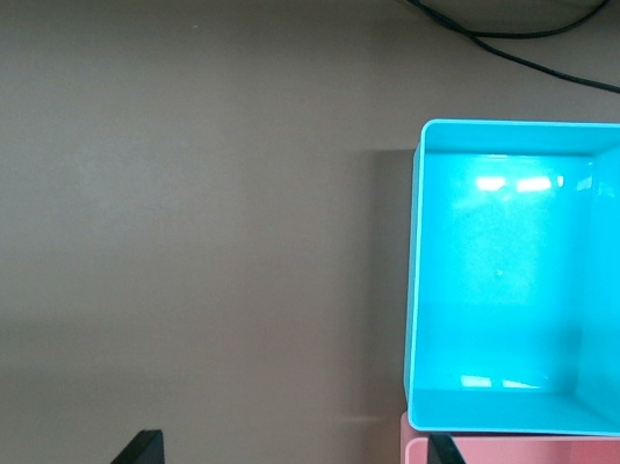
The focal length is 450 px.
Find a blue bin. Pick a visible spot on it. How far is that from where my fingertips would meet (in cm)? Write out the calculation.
Where the fingertips would meet: pixel (299, 443), depth ≈ 16.4 cm
Blue bin: pixel (533, 214), depth ≈ 55.2 cm
Forward = object depth − fingertip depth = 55.2 − 16.4 = 38.8 cm
Right of the fingertips ≈ 26.3 cm
Down from the fingertips ≈ -14.2 cm
Total distance = √(forward² + right² + down²) = √(38.8² + 26.3² + (-14.2)²) = 49.0 cm
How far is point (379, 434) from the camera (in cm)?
58.0
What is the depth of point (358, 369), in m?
0.573
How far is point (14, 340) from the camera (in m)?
0.574
